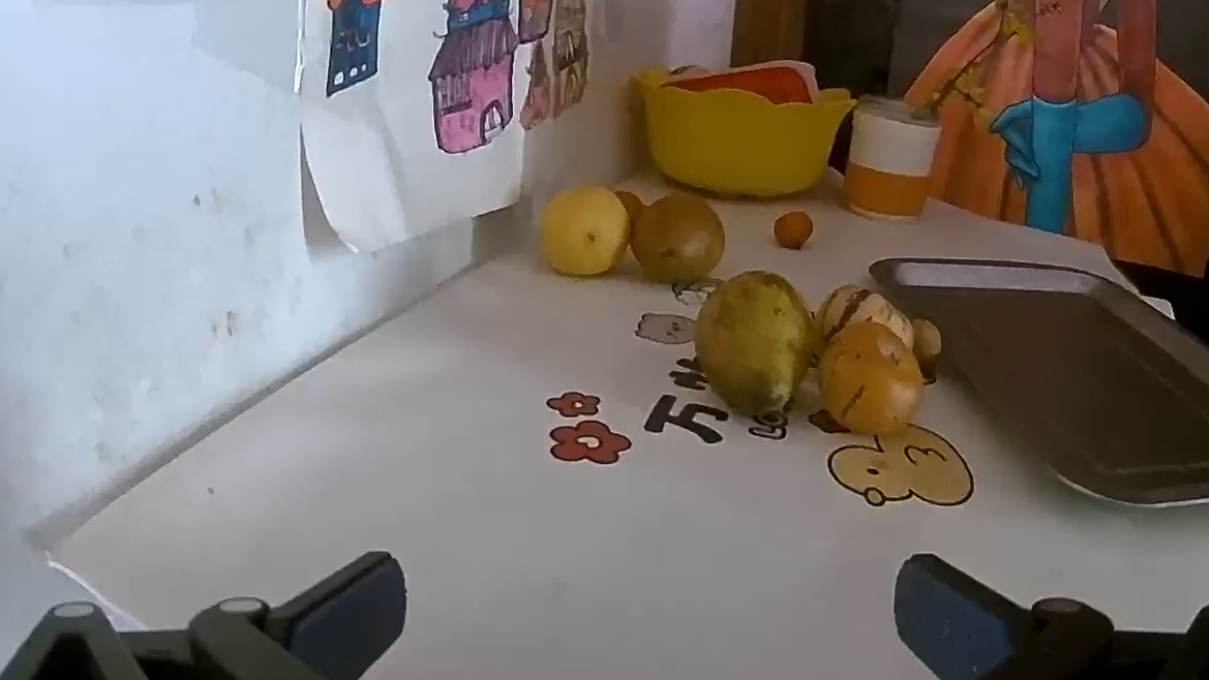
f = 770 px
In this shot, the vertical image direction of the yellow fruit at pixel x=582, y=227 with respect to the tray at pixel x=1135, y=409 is up.
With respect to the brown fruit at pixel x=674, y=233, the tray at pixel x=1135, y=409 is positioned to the right in the frame.
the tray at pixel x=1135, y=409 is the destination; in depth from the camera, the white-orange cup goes closer
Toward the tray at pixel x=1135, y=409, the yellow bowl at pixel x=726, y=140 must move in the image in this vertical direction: down.
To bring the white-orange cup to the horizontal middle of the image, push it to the left.
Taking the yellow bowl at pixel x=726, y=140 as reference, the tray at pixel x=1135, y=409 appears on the right side in the photo.
